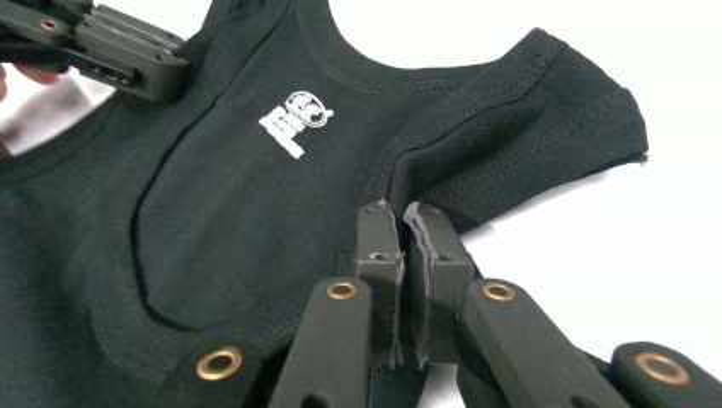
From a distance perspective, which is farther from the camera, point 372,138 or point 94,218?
point 94,218

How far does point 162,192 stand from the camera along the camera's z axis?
0.15 metres

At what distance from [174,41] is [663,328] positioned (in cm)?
20.7

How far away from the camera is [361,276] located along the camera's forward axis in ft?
0.25

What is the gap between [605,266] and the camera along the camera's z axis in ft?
0.31

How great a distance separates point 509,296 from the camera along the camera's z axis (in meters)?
0.07

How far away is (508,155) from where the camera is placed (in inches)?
3.68

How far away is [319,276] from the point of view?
9.7cm

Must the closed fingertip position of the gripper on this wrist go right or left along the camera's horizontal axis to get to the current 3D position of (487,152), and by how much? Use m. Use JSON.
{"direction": "right", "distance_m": 0.024}

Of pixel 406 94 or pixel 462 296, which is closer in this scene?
pixel 462 296

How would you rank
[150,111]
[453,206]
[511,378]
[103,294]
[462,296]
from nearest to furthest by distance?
1. [511,378]
2. [462,296]
3. [453,206]
4. [103,294]
5. [150,111]

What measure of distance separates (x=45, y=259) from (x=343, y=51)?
0.14 metres

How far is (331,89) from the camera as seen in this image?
146 mm

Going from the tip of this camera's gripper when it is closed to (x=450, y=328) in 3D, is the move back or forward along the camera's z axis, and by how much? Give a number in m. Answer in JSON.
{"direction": "back", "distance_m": 0.038}

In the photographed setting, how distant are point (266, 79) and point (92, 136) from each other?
0.320 ft

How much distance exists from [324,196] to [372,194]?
21 mm

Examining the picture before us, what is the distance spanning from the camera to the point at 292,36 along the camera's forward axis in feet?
0.54

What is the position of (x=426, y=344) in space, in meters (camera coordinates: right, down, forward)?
(0.014, 0.029, 0.076)

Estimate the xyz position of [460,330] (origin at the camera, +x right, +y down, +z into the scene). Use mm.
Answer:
(18, 23, 68)

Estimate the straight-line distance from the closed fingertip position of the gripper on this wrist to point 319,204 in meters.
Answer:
0.02

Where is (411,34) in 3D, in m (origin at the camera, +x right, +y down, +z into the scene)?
(0.020, -0.068, 0.148)

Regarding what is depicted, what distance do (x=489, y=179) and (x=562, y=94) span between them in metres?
0.03

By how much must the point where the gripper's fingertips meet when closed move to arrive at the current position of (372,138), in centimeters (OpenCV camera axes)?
(-0.5, -3.0, 1.8)

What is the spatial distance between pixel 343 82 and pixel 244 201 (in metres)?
0.06

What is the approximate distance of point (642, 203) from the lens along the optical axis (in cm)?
9.8

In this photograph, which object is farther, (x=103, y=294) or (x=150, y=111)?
(x=150, y=111)

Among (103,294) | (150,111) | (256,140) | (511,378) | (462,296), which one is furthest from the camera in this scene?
(150,111)
